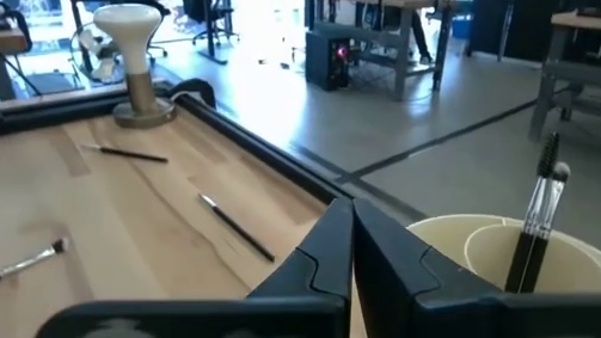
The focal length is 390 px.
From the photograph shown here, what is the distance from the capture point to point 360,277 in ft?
0.307

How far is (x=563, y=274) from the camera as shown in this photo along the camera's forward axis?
185mm

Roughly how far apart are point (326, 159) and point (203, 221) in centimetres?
202.4

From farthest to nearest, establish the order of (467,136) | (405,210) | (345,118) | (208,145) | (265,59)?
1. (265,59)
2. (345,118)
3. (467,136)
4. (405,210)
5. (208,145)

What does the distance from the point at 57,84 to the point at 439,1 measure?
2.833 meters

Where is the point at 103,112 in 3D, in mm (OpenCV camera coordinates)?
(-335, -96, 675)

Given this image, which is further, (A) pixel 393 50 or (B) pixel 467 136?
(A) pixel 393 50

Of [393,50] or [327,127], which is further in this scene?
[393,50]

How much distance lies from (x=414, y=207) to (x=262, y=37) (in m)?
4.109

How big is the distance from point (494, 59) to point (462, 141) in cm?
283.0

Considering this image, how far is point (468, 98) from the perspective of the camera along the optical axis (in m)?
3.432

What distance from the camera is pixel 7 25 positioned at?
1563 mm

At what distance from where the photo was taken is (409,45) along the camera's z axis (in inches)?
129.03

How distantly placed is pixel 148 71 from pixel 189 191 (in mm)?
282

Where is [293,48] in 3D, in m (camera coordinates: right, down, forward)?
(-0.082, -1.479, 4.710)

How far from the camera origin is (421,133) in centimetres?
275.7

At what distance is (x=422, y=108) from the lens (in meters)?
3.216

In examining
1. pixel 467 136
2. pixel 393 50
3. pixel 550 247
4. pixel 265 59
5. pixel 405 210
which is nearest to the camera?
pixel 550 247

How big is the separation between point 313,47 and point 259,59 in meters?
1.224

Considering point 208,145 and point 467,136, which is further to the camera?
point 467,136

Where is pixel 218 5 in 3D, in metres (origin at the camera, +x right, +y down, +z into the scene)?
(-1.079, -2.158, 5.077)

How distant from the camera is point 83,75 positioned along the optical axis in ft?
11.019

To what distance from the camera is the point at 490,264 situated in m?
0.203
